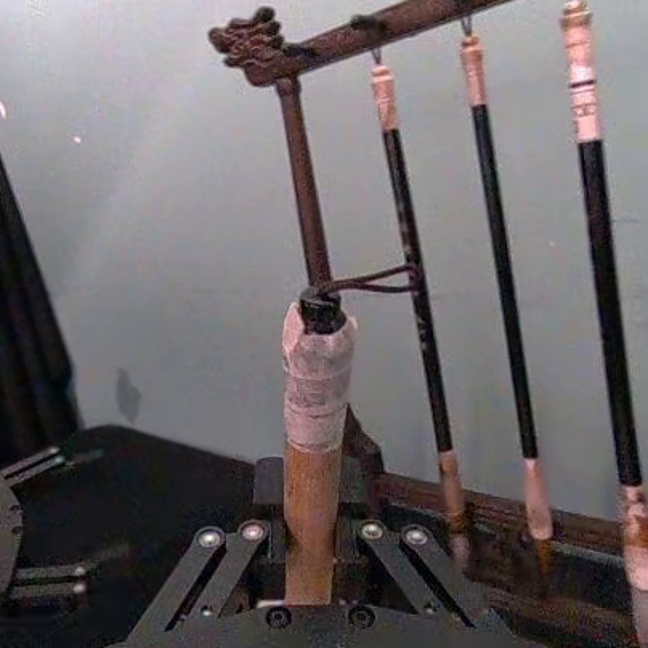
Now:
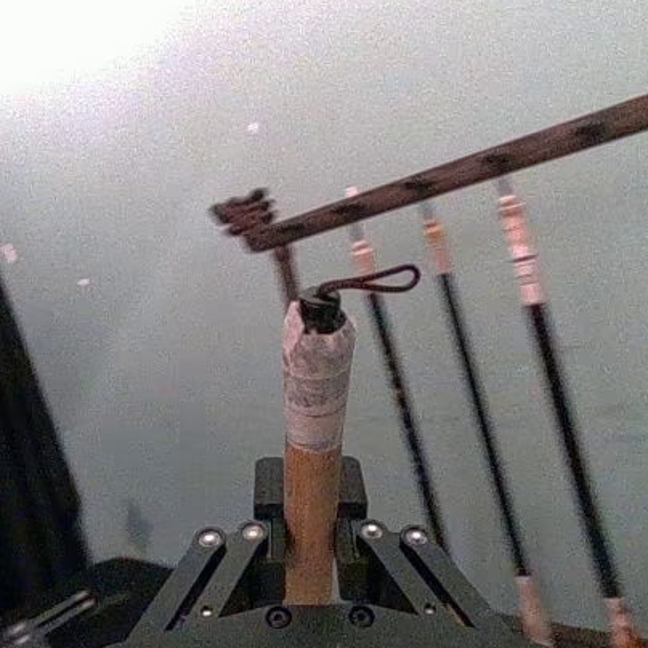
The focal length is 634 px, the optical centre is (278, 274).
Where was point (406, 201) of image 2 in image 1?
[444, 14]
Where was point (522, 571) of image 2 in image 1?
[530, 455]
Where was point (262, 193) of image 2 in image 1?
[269, 12]
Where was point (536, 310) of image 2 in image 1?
[593, 148]
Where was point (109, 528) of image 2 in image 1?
[100, 395]
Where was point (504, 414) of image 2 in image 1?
[523, 294]
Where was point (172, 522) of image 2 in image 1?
[162, 392]
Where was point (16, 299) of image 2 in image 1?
[7, 156]
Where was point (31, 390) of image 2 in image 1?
[23, 253]
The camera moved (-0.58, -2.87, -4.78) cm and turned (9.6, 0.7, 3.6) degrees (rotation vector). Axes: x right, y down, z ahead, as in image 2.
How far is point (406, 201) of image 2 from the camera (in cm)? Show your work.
In image 1: (444, 14)
Lens distortion: small
Corrected for the turn = (444, 14) rotated by (-9.6, -0.7, -3.6) degrees = (415, 123)
Parallax in y = 123 − 201 = -78 px
Pixels from centre = 123 − 274 = -151 px
Depth = (focal length × move down − pixels from centre × move ahead) ÷ parallax = (634 × (-2.87) − (-151) × (-4.78)) ÷ (-78) = (-1819.58 − 721.78) ÷ (-78) = -2541.36 ÷ (-78) = 32.6 cm
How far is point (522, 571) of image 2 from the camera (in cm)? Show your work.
In image 1: (530, 455)
Lens distortion: small
Corrected for the turn = (530, 455) rotated by (-9.6, -0.7, -3.6) degrees = (552, 558)
Parallax in x = 552 − 522 = 30 px
Pixels from centre = 552 − 278 = 274 px
Depth = (focal length × move right − pixels from centre × move ahead) ÷ parallax = (634 × (-0.58) − 274 × (-4.78)) ÷ 30 = (-367.72 − (-1309.72)) ÷ 30 = 942 ÷ 30 = 31.4 cm
